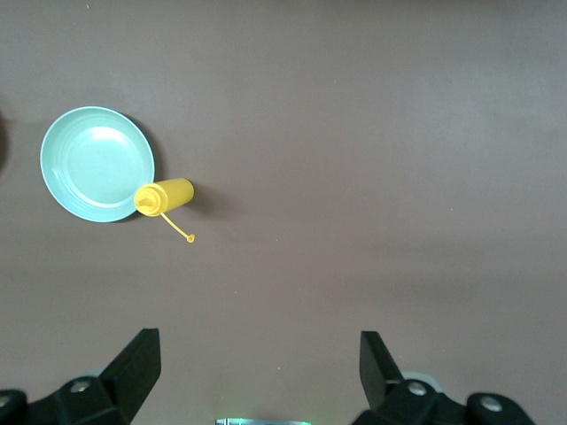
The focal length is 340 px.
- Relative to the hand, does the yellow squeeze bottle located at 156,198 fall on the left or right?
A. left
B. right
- A
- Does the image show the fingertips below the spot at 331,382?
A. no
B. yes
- A
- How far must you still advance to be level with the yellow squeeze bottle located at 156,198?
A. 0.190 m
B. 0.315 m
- B
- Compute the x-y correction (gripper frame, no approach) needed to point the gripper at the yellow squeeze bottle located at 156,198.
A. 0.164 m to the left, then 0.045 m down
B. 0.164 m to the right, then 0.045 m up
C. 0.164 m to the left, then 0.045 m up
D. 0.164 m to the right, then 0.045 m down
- C
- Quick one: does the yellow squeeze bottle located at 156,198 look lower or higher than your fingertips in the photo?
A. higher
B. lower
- A
